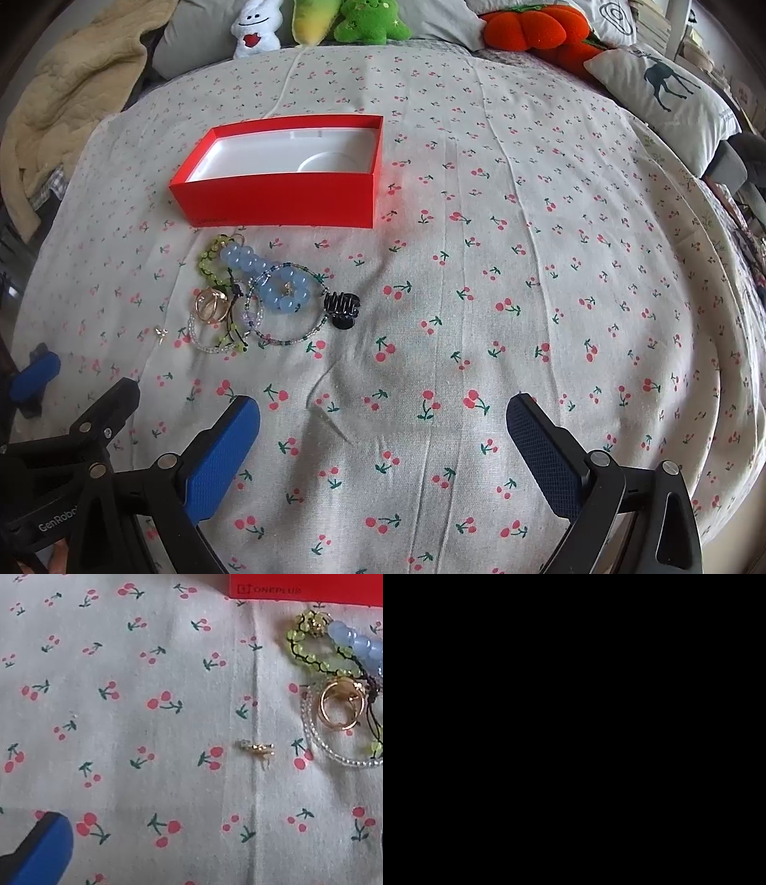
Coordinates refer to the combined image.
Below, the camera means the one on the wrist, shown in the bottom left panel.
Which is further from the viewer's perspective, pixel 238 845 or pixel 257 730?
pixel 257 730

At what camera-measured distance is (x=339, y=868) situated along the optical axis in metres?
0.147

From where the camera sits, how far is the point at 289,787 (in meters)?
0.169

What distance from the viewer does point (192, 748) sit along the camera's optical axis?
0.603 feet

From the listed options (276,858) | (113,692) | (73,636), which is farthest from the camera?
(73,636)

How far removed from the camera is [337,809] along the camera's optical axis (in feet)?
0.531

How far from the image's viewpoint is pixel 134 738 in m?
0.190

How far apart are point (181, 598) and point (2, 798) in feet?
0.533

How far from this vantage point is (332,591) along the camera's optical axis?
21.3cm

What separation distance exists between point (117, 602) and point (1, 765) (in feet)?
0.413

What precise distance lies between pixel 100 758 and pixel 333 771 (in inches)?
4.64

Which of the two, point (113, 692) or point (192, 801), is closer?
point (192, 801)

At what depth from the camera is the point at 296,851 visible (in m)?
0.152

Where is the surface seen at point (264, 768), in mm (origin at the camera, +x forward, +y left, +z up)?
(174, -35, -19)

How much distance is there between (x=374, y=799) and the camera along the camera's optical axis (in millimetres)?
161

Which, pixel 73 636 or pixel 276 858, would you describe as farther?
pixel 73 636

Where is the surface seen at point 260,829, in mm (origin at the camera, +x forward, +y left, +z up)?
(159, -30, -45)

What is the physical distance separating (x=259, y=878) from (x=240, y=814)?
3.1cm

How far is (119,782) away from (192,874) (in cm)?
5.7

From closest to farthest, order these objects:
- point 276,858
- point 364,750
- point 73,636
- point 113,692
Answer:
point 276,858, point 364,750, point 113,692, point 73,636

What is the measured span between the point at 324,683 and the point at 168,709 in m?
0.087

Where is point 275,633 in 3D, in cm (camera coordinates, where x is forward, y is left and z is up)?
(21.3, -5.0, 5.8)

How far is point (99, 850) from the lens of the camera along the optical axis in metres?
0.163
